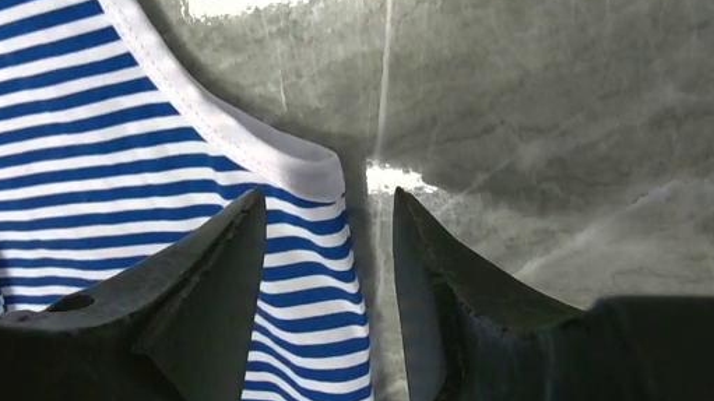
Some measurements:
**Question:** Would the hand remain short of the striped cloth at x=57, y=147 following a 0.03 meters forward move along its axis?
**Answer:** yes

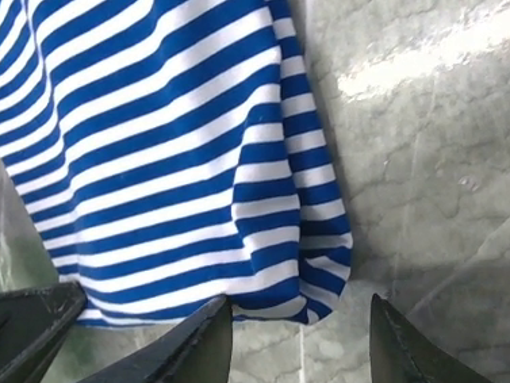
**Question:** Would the hand remain short of the striped cloth at x=127, y=53 following a 0.034 meters forward move along its axis?
**Answer:** yes

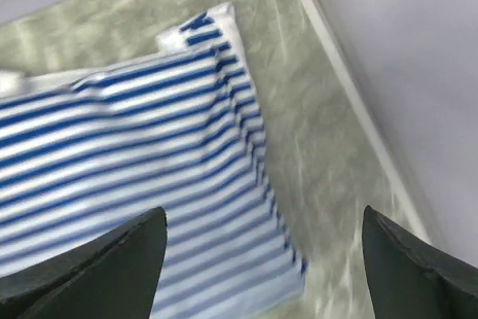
**Question:** Would the hand remain short of the striped cloth at x=47, y=170 following a 0.08 meters forward move along its axis?
**Answer:** no

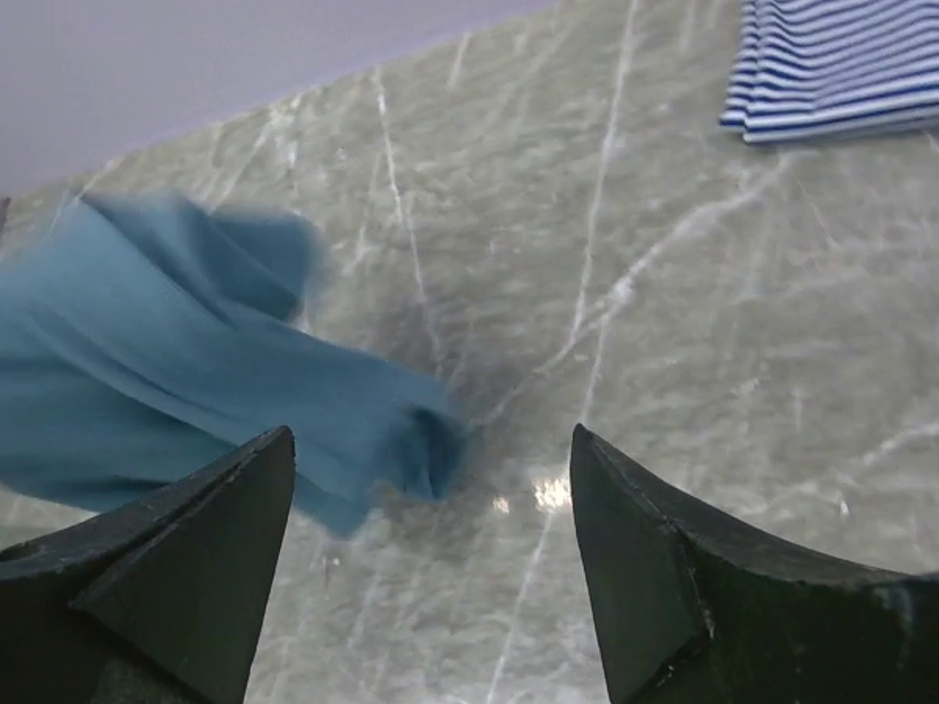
**Question:** Would the hand remain short of the striped cloth at x=830, y=66 following a 0.1 meters forward move along its axis?
**Answer:** yes

